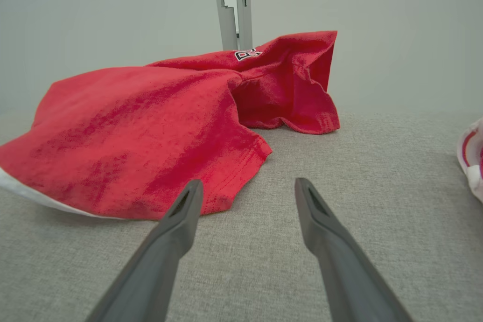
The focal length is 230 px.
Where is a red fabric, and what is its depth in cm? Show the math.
Location: (139, 129)
Edge pixels: (3, 169), (335, 108)
Size in the image = √((335 − 3)² + (169 − 108)²) = 338 px
True size ≈ 28.0 cm
Distance from the camera = focal length × true size ÷ size in the image = 230 × 28.0 ÷ 338 = 19.1 cm
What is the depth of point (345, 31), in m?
0.51
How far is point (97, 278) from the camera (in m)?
0.15
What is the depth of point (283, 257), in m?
0.15
